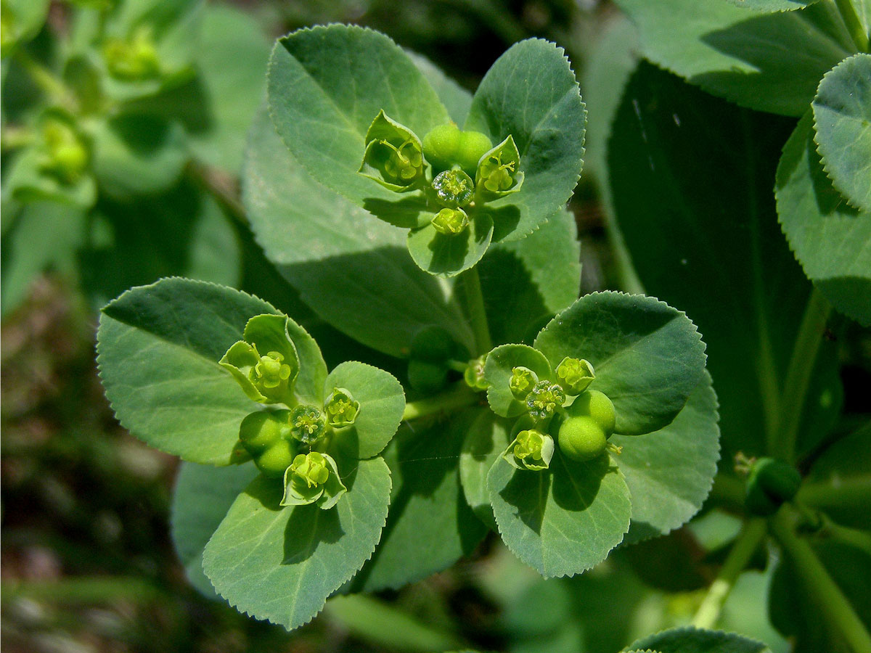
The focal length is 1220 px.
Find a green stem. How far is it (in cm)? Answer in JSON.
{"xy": [800, 375], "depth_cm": 9.2}
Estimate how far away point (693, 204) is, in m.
0.095
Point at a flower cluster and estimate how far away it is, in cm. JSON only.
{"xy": [287, 417], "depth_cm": 7.3}
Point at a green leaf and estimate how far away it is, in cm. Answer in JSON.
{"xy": [711, 238], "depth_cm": 9.5}
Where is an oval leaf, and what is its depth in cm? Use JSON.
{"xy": [535, 130], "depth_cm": 7.1}
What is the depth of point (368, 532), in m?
0.070
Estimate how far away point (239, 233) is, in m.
0.123
